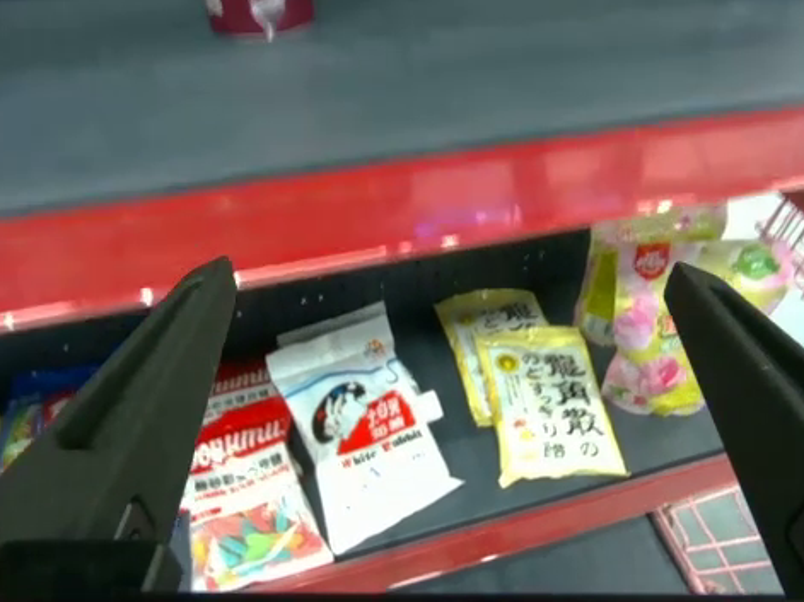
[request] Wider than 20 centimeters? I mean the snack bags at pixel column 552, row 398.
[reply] no
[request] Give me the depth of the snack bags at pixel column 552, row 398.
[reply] 61.6 centimeters
